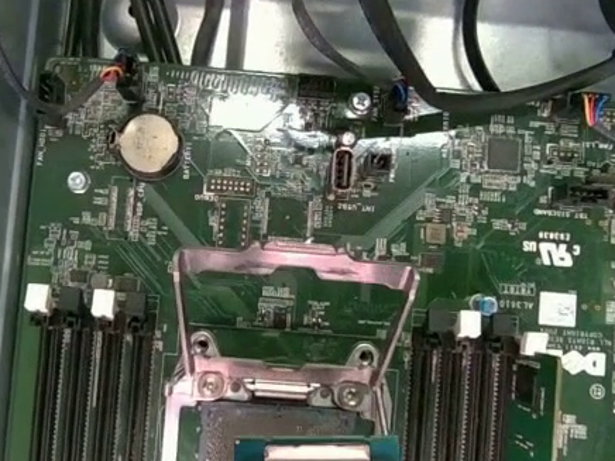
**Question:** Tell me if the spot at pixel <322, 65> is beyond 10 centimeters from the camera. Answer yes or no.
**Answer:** yes

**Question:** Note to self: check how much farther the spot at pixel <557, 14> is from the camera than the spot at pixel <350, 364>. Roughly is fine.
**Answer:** 4 centimeters

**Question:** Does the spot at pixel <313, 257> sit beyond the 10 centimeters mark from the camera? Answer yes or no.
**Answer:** yes

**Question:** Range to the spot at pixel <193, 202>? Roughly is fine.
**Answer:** 19 centimeters

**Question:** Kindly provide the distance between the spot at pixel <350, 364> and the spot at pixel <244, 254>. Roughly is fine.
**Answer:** 5 centimeters

